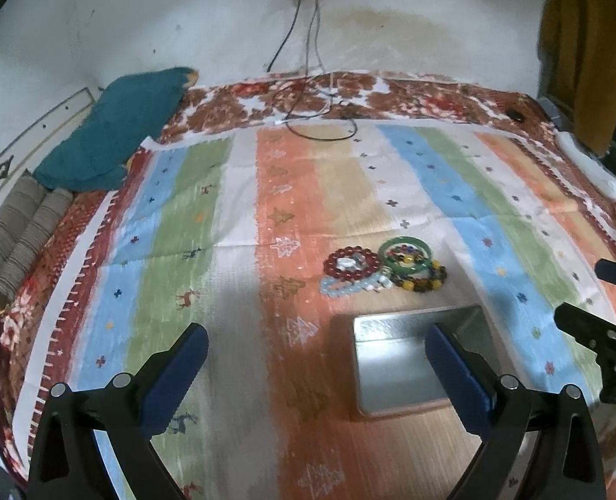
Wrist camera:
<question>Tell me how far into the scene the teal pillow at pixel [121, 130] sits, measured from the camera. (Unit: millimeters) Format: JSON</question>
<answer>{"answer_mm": 562}</answer>
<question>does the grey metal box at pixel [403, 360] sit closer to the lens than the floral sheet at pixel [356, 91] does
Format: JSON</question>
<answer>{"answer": true}</answer>
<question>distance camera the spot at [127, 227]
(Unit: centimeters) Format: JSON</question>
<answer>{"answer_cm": 42.7}</answer>
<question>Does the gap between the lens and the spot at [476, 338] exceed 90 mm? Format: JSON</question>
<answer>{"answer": true}</answer>
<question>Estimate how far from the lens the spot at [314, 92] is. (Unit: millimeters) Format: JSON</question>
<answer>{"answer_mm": 783}</answer>
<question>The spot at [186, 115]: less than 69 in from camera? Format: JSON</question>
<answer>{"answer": true}</answer>
